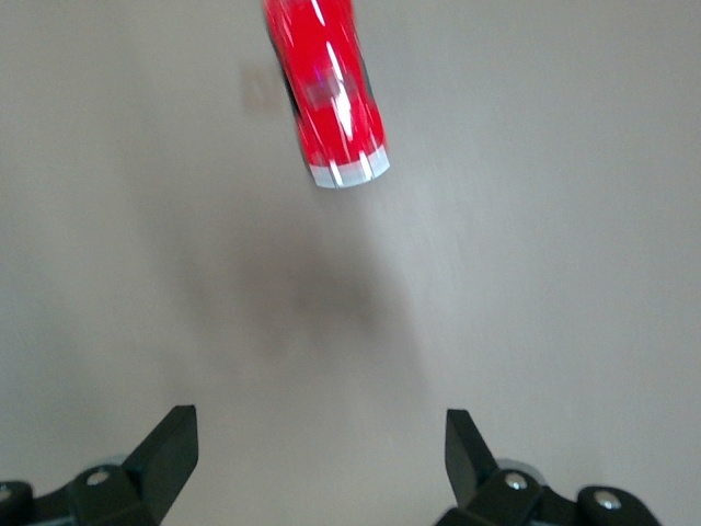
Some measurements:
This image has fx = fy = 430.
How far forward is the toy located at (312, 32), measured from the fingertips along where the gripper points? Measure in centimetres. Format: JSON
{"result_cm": 6.8}
